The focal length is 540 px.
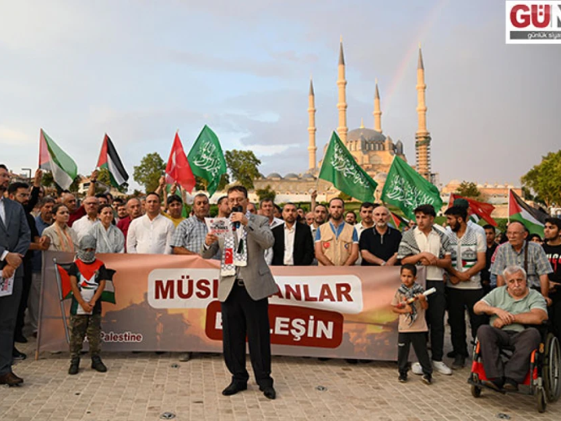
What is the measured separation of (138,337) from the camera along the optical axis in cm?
690

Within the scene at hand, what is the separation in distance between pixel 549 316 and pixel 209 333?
4.51 metres

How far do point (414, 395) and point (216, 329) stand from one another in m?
2.59

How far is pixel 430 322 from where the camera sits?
22.9 feet

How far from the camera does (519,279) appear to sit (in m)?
5.70

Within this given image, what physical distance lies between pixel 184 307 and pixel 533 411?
161 inches

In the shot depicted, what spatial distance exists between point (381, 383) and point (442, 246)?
6.21 feet

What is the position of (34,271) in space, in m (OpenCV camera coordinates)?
(-3.56, 0.89, 7.62)

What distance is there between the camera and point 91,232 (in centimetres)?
762

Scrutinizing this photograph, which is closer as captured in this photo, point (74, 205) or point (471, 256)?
point (471, 256)

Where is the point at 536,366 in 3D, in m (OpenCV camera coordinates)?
(2.47, 1.51, 5.30)

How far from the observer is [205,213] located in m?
7.37

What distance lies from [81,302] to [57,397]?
3.90 feet

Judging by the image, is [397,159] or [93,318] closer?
[93,318]

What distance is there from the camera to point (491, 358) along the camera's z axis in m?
5.40

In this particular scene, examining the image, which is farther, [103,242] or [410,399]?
[103,242]

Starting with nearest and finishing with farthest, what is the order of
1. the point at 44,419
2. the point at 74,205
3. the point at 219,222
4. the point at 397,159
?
the point at 44,419 → the point at 219,222 → the point at 74,205 → the point at 397,159

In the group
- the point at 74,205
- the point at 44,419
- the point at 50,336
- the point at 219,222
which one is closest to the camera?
the point at 44,419

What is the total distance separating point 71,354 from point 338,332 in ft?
10.7

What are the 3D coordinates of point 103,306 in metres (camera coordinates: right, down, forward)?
(-2.30, 1.25, 6.90)

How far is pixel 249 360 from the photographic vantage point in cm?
704

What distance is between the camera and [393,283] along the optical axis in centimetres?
688

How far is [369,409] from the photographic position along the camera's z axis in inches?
203
